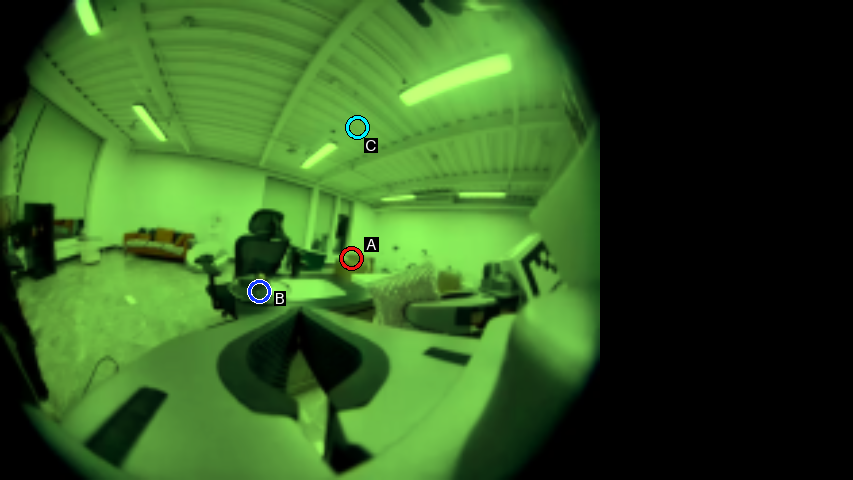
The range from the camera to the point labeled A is 374 centimeters.
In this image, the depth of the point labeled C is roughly 182 centimeters.
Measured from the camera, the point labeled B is 63 centimeters away.
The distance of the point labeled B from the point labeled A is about 353 centimeters.
